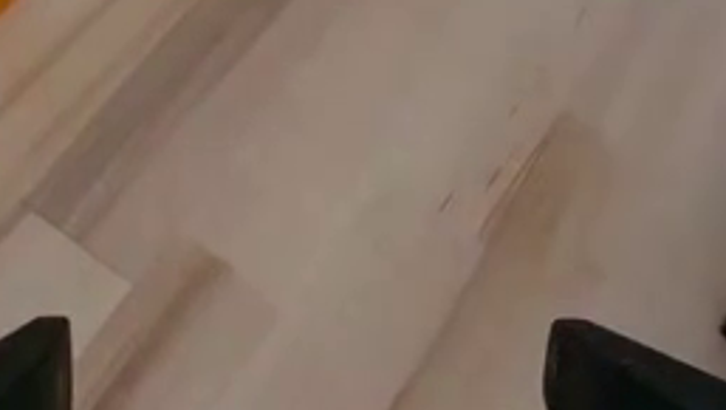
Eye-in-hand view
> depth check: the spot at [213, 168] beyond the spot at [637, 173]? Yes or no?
No.
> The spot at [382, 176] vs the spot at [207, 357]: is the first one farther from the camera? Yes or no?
Yes.
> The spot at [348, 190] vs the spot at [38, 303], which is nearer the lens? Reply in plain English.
Between the spot at [348, 190] and the spot at [38, 303], the one closer to the camera is the spot at [38, 303].
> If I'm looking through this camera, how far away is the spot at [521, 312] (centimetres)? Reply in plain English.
The depth of the spot at [521, 312] is 34.3 cm.
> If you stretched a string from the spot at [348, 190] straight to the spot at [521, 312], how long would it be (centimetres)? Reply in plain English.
The spot at [521, 312] lies at a distance from the spot at [348, 190] of about 7.7 cm.
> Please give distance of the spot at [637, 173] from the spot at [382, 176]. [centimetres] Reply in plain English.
The estimated distance from the spot at [382, 176] to the spot at [637, 173] is 11.0 cm.
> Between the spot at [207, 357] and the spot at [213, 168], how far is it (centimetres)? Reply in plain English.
The segment joining the spot at [213, 168] and the spot at [207, 357] has a length of 6.7 cm.
